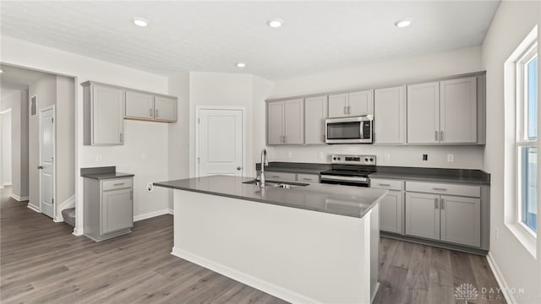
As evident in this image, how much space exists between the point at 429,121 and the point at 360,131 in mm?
936

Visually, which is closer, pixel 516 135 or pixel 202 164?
pixel 516 135

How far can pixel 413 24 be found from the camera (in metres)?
2.93

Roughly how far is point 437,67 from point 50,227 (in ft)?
21.4

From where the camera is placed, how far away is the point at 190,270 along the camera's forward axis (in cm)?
280

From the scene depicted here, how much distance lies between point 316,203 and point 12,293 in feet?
9.38

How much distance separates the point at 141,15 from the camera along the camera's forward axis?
273 cm

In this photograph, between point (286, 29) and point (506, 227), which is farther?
point (286, 29)

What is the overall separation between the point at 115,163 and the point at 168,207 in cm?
131

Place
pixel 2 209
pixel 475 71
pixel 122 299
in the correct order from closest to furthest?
pixel 122 299
pixel 475 71
pixel 2 209

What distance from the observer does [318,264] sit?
2.13 metres

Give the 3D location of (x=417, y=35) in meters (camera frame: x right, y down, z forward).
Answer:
(1.80, -1.42, 3.24)

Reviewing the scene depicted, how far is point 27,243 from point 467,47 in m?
6.58

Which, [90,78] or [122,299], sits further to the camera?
[90,78]

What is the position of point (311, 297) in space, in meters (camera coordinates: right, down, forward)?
(0.34, 1.20, 2.18)

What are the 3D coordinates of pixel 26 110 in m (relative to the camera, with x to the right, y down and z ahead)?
(-5.75, -0.99, 6.23)

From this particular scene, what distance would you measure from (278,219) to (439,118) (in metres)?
2.76

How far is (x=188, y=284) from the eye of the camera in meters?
2.54

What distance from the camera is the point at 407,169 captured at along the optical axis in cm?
409

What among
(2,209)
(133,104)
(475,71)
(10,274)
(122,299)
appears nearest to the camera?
(122,299)

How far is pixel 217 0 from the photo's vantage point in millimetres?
2465

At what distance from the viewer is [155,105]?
4.65 meters

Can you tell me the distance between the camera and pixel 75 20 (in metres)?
2.82
